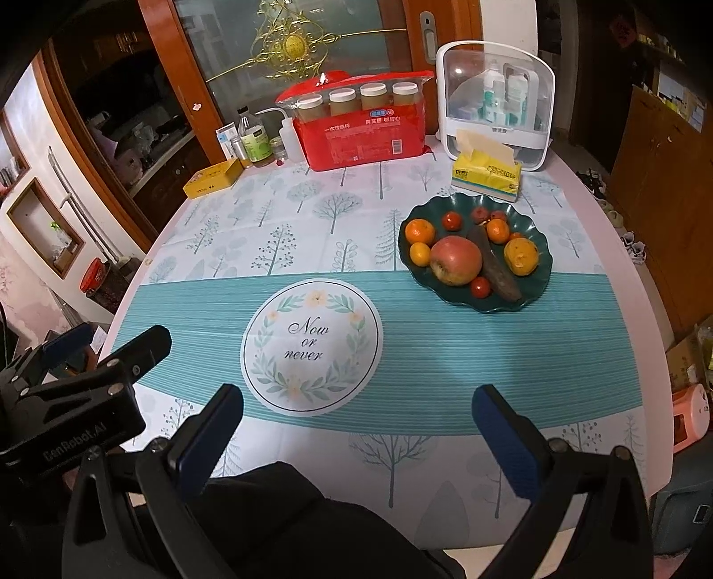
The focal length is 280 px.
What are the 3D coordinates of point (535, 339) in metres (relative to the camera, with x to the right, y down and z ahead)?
(0.232, 0.043, 0.298)

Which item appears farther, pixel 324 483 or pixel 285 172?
pixel 285 172

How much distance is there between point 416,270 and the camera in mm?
360

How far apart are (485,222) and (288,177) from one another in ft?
1.590

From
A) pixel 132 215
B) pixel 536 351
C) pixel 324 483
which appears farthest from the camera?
pixel 132 215

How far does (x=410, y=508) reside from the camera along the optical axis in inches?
8.90

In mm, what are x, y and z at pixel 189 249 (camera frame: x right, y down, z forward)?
(-392, -134, 538)

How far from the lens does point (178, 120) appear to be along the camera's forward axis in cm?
135.6

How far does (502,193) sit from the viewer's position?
43.2 centimetres

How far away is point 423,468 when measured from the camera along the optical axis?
0.249 m

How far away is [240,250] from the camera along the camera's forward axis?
489 millimetres

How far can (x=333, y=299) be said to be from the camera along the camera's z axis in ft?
1.269

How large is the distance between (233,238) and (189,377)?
301 mm

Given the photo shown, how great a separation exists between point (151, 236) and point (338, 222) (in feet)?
4.283

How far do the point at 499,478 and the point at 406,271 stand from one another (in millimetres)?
301

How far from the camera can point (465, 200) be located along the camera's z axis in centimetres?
42.5

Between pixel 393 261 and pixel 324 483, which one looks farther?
pixel 393 261

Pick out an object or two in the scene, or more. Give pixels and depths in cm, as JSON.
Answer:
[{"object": "smooth printed tablecloth", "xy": [445, 351], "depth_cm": 31.6}, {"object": "red apple", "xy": [455, 259], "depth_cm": 31.3}, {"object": "round wreath emblem", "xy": [311, 345], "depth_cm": 35.4}, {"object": "dark green scalloped plate", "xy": [541, 276], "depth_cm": 32.1}]
